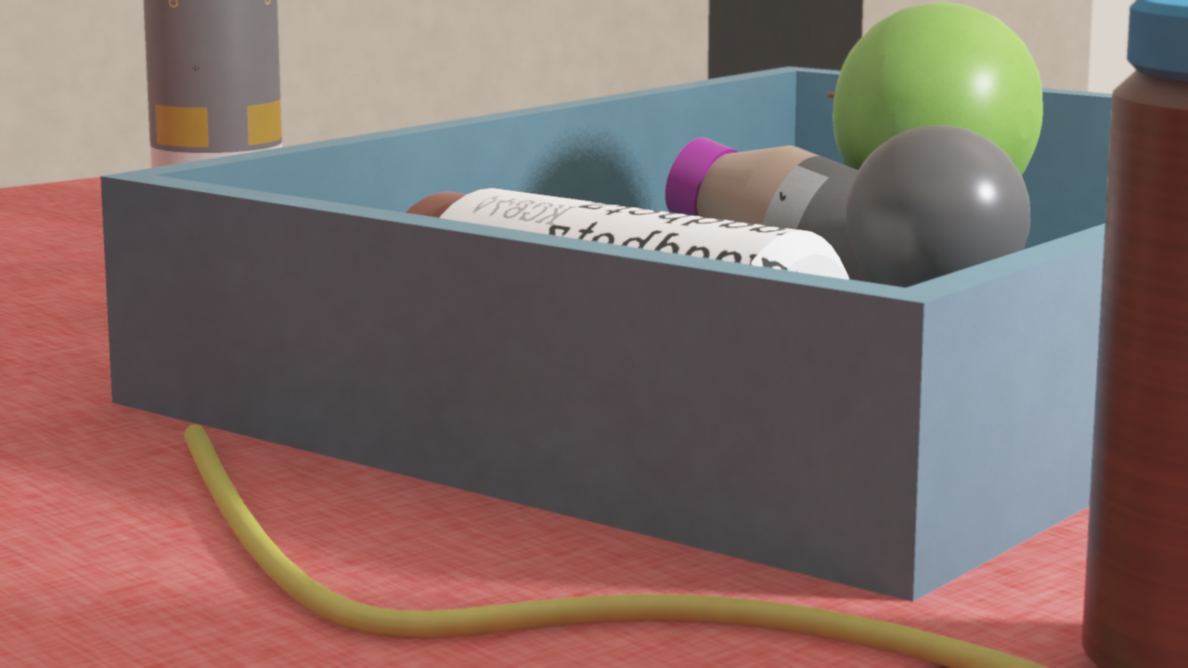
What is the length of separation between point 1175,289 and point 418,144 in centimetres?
40.0

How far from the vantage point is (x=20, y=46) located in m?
4.156

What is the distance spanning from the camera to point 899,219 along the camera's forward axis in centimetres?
65.8

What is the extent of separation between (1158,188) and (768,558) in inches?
6.34

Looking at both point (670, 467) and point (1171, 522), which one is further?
point (670, 467)

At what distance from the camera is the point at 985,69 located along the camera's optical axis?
737 mm

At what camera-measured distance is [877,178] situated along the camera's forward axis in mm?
665

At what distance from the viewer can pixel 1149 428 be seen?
45.5cm

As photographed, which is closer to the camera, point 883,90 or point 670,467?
point 670,467

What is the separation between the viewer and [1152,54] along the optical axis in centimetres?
44.6

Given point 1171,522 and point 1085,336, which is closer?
point 1171,522

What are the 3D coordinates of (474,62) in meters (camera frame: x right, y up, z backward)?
(-0.265, 0.603, -4.853)

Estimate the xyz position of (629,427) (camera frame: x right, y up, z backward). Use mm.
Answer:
(9, -25, -581)

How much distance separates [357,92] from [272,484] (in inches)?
161.37

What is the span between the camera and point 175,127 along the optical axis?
978mm

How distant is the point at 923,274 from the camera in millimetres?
662

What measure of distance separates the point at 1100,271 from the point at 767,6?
2892 millimetres
